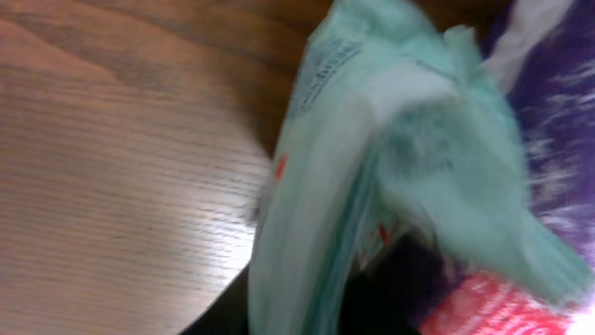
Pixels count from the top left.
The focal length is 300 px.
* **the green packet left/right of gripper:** right
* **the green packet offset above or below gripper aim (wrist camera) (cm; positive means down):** -5.0
